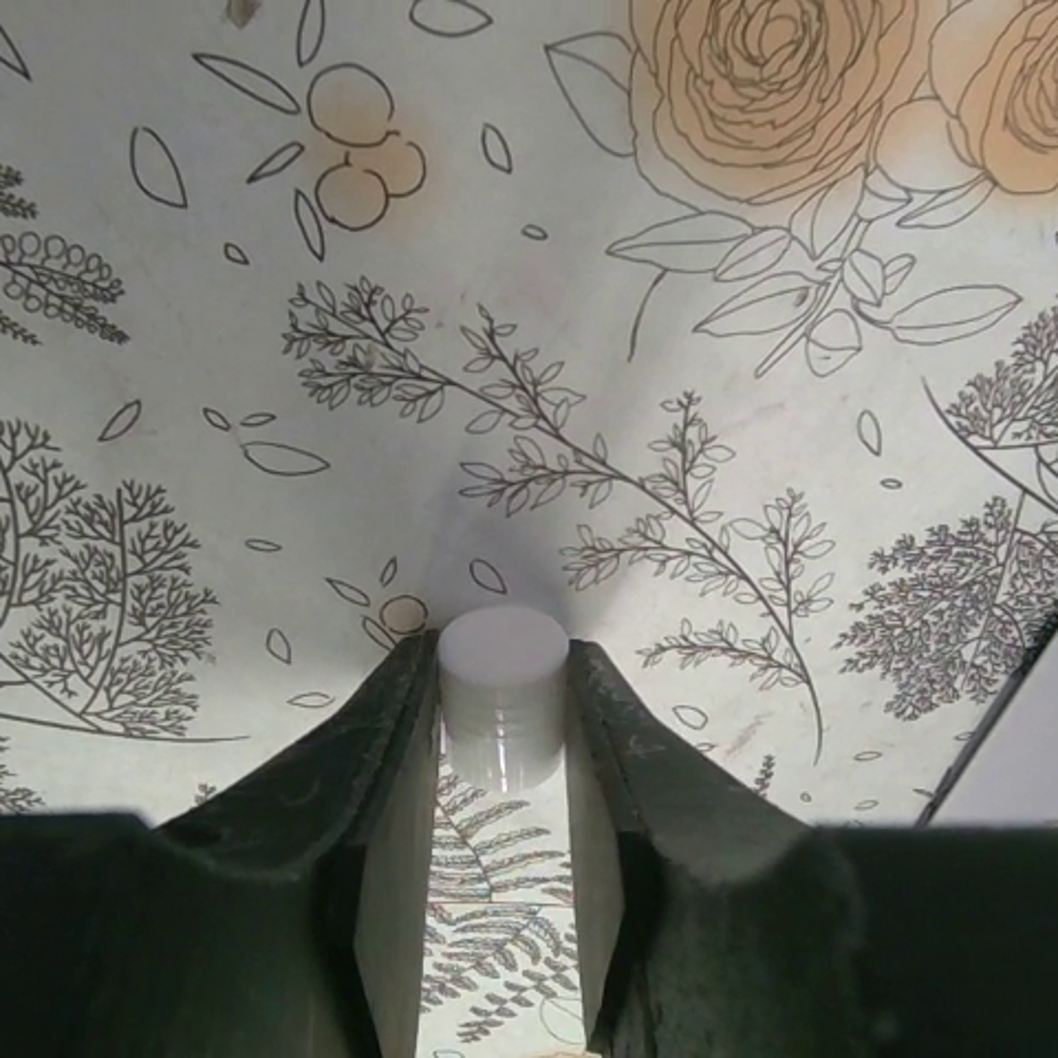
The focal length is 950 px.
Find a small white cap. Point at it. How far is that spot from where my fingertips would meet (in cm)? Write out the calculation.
Where the fingertips would meet: at (499, 658), depth ~ 14.9 cm
Small white cap: at (505, 640), depth ~ 13.9 cm
Ahead = object depth - fingertip depth = 13.9 - 14.9 = -1.0 cm
Right of the fingertips ~ 0.1 cm
Down from the fingertips ~ -0.4 cm
Straight-line distance = sqrt(ahead**2 + right**2 + down**2) = sqrt((-1.0)**2 + 0.1**2 + (-0.4)**2) = 1.1 cm
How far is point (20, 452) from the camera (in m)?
0.12
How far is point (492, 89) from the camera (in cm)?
10.8
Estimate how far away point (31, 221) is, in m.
0.10
